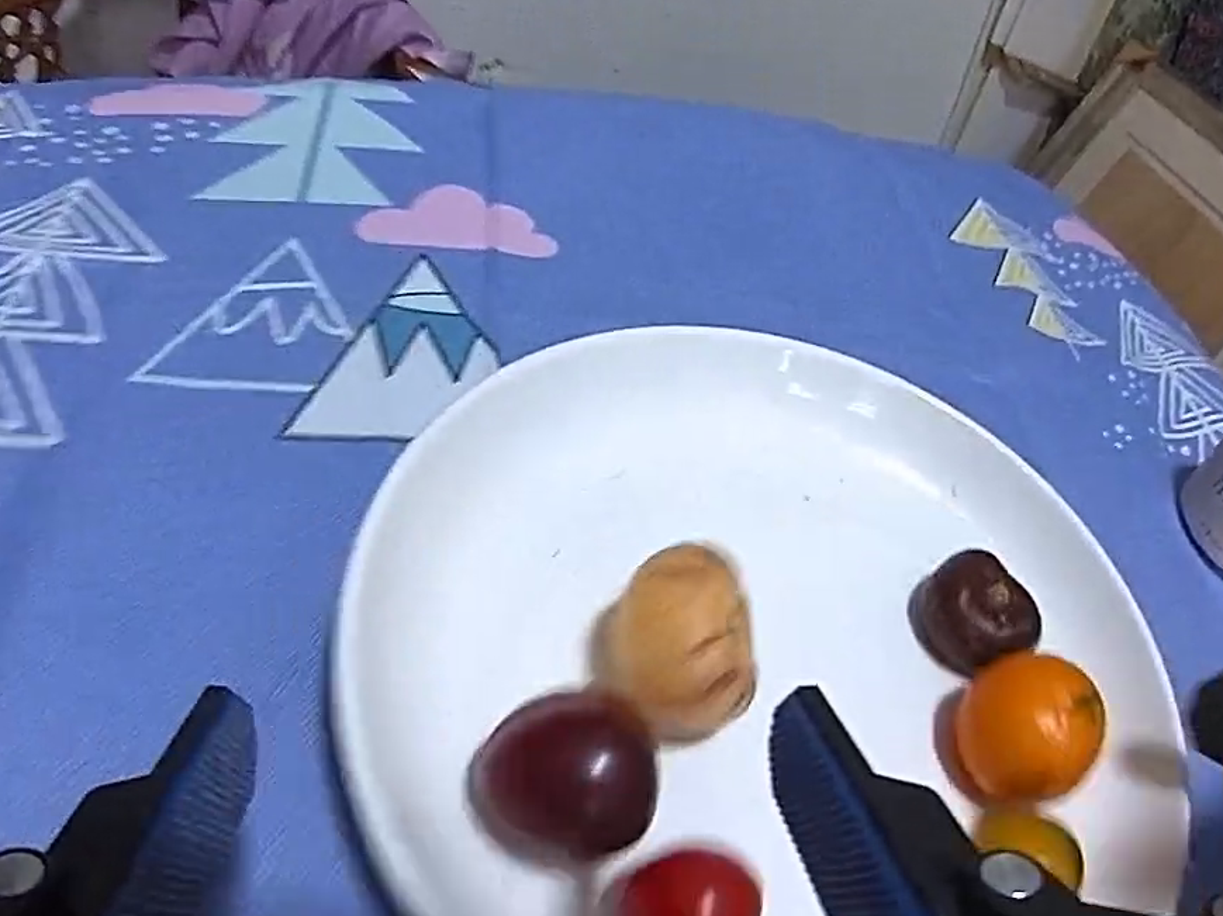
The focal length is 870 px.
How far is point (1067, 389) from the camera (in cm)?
38.5
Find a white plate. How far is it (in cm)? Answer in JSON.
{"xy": [750, 458], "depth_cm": 28.9}
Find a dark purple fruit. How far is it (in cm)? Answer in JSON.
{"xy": [976, 609], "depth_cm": 23.8}
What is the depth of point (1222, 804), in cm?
22.7
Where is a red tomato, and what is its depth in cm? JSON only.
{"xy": [687, 908], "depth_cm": 16.1}
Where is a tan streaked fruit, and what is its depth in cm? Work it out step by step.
Location: (680, 640)
Edge pixels: (624, 589), (752, 699)
Span in the image = √((752 − 624)² + (699 − 589)²) = 169 px
Physical span ≈ 4.1 cm
Distance = focal length × physical span ÷ span in the image = 870 × 4.1 ÷ 169 = 21.1 cm
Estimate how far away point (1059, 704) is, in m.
0.20
